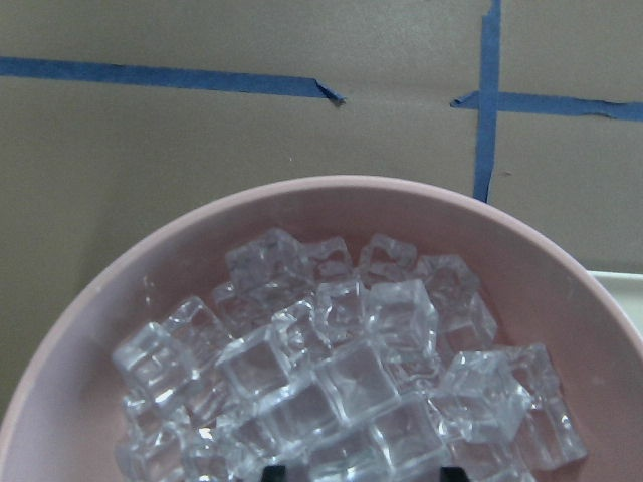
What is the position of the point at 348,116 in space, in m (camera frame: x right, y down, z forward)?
(0.013, -0.063, 0.240)

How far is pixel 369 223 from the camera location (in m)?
0.193

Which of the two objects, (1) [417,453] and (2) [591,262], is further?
(2) [591,262]

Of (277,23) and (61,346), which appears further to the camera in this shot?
(277,23)

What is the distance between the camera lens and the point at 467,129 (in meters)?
0.241

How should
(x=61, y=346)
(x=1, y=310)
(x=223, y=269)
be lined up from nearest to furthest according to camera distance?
(x=61, y=346)
(x=223, y=269)
(x=1, y=310)

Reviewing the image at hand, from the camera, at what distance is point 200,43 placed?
0.240m

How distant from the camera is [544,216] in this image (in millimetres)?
239

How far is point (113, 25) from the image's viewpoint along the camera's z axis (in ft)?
0.784

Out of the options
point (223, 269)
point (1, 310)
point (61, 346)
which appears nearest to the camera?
point (61, 346)

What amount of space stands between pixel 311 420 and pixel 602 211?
0.183m

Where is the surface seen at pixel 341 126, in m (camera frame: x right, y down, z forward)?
(0.009, -0.059, 0.239)

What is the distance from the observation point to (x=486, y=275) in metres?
0.198

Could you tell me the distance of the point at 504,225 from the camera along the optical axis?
0.180 metres

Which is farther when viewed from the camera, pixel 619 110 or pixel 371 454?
pixel 619 110

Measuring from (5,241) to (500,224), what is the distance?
0.765ft

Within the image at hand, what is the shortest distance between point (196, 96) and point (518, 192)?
0.173m

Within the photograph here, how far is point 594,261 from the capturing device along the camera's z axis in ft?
0.780

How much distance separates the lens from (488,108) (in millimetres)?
242

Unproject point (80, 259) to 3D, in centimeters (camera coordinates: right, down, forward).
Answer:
(-12.1, 1.0, 23.2)

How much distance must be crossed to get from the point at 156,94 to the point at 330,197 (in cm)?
12.0

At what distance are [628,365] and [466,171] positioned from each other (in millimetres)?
113

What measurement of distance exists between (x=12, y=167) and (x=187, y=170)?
88mm
